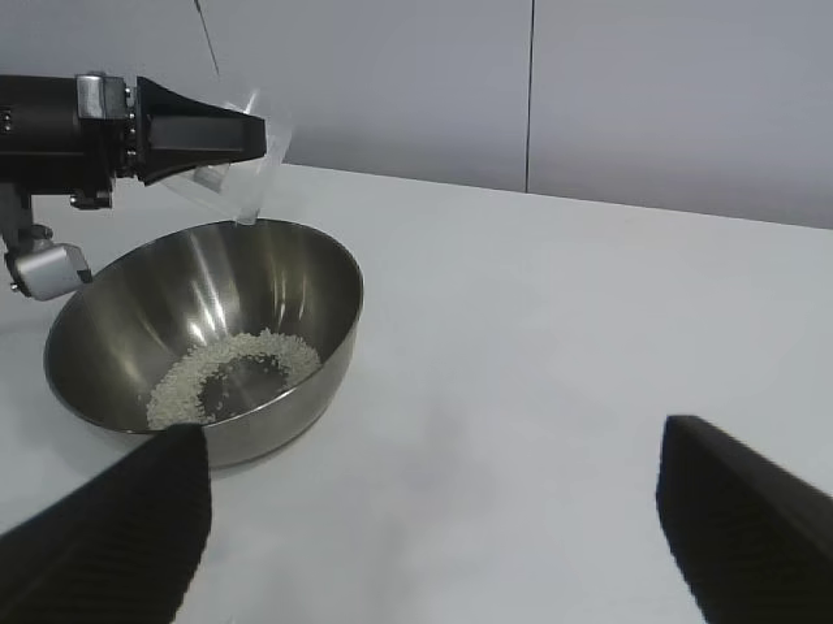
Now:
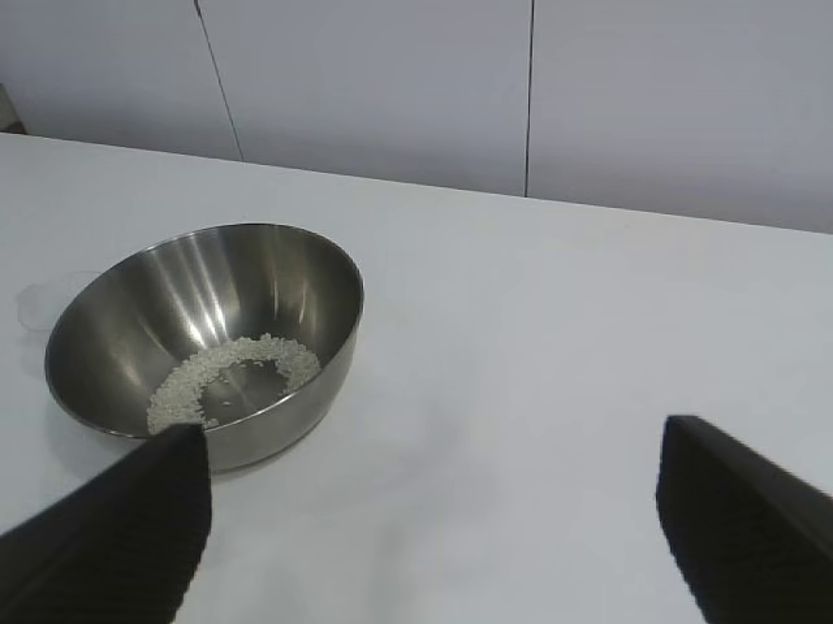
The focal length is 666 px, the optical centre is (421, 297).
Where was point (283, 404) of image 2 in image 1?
[282, 400]
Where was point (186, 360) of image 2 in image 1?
[186, 356]
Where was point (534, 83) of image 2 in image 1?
[534, 78]
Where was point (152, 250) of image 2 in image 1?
[151, 246]
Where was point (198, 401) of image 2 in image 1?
[198, 396]
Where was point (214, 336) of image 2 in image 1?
[213, 332]
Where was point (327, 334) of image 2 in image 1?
[327, 330]
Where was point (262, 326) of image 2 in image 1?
[261, 322]
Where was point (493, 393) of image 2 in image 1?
[494, 388]
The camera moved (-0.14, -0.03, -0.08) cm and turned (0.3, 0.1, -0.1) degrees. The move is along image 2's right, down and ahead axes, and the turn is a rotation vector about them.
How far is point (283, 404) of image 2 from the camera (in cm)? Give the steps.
In image 1: (282, 400)
Lens distortion: small
With the camera's turn undone = (282, 400) rotated by (-0.3, -0.1, 0.1) degrees = (280, 403)
Shift in x = 280 - 283 = -3 px, too small to triangulate
Depth by eye ≈ 40.3 cm
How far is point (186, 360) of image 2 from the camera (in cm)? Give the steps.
In image 1: (186, 356)
Lens distortion: small
With the camera's turn undone = (186, 356) rotated by (-0.3, -0.1, 0.1) degrees = (184, 359)
Shift in x = 184 - 186 = -2 px, too small to triangulate
Depth by eye ≈ 52.6 cm
